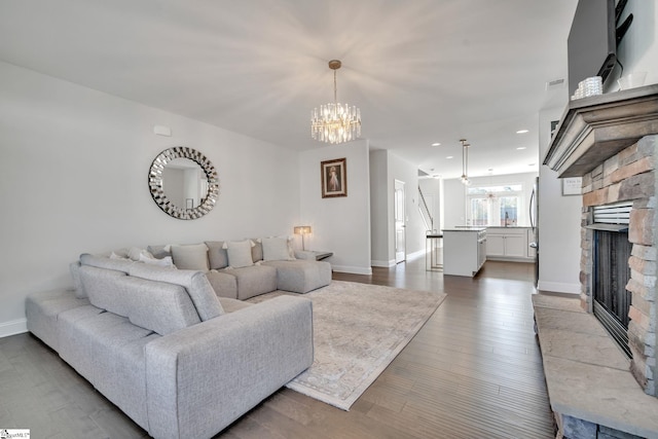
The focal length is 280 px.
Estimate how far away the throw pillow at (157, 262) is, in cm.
256.2
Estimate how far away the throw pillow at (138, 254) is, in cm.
329.1
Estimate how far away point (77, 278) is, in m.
2.85
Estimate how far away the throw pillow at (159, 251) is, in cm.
383.4
